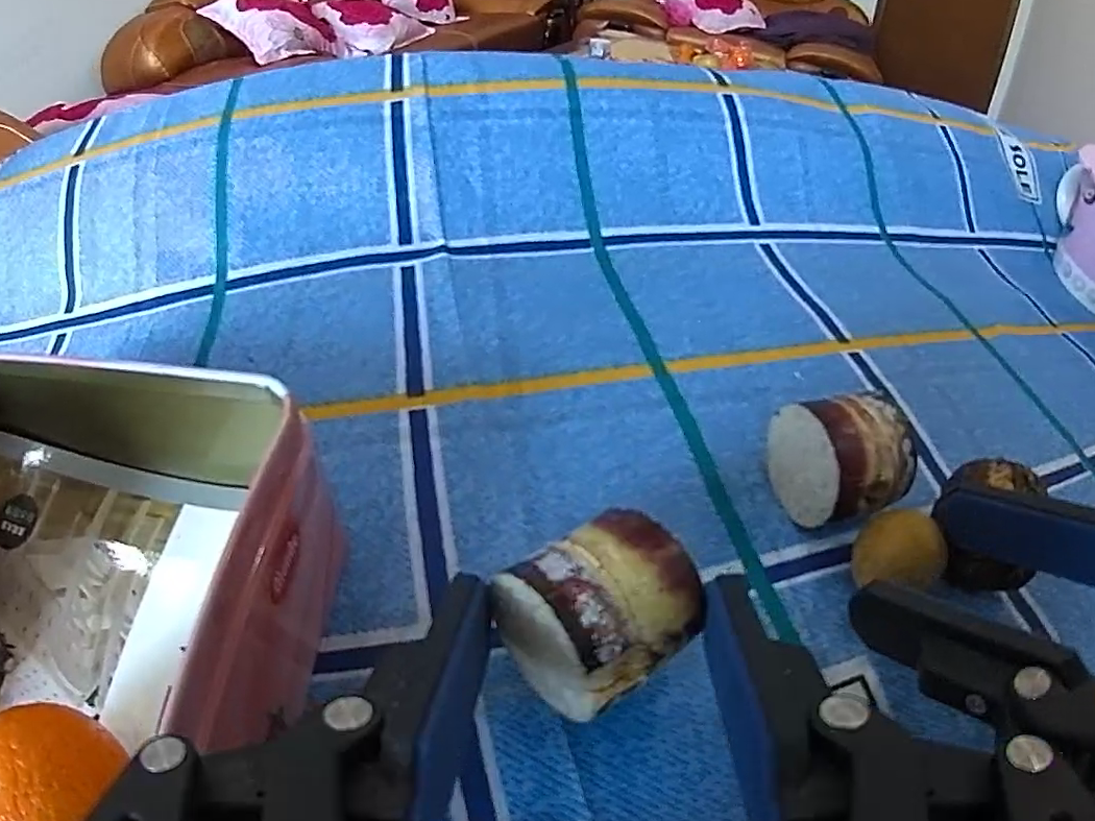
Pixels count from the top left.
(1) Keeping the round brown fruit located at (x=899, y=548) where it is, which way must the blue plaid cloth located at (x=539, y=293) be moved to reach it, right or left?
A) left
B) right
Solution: B) right
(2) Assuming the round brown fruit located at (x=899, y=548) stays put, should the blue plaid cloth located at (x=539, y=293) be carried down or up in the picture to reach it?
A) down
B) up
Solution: A) down
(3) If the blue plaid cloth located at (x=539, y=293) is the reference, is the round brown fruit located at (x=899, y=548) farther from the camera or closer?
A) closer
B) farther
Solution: A) closer
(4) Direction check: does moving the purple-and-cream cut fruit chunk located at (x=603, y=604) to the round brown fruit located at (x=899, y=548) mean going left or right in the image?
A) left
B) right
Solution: B) right
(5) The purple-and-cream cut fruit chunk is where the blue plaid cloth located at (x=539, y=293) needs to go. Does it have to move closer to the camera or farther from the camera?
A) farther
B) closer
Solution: B) closer
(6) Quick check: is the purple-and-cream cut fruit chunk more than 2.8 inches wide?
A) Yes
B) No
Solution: B) No
